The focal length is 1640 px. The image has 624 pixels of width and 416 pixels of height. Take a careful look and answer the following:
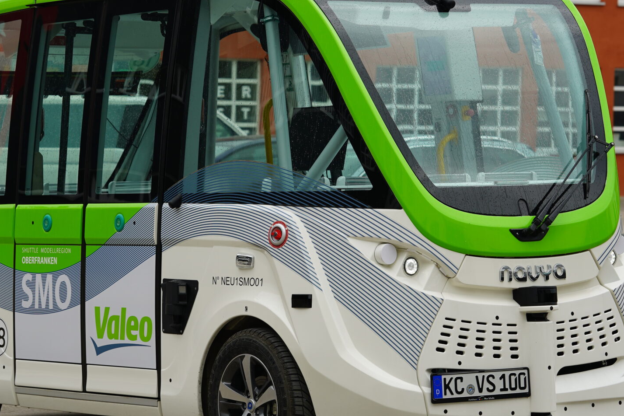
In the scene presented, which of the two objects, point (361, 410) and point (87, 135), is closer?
point (361, 410)

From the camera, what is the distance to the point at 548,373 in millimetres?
7257

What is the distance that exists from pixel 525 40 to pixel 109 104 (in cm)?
211

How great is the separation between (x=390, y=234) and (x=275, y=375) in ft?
2.60

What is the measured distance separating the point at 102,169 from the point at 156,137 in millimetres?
443

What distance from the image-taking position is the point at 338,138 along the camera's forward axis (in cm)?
727

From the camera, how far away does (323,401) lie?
23.0ft

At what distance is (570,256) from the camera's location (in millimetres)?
7362

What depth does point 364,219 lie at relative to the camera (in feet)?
23.4

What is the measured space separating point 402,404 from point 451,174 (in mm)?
1032

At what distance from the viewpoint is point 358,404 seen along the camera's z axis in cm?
697

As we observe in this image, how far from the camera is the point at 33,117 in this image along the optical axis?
8.81 metres

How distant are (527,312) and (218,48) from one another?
1.92m

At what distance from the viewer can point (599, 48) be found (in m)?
44.3

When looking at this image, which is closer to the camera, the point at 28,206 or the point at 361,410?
the point at 361,410

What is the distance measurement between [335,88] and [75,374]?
2.20 meters

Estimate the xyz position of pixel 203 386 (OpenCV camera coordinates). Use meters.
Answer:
(-0.50, 0.83, 7.66)

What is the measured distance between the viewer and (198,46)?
782 cm

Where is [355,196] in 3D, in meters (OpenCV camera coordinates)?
(0.19, -0.05, 7.18)

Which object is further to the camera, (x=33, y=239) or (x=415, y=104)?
(x=33, y=239)

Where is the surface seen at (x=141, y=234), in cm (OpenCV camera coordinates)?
(-83, 13, 797)
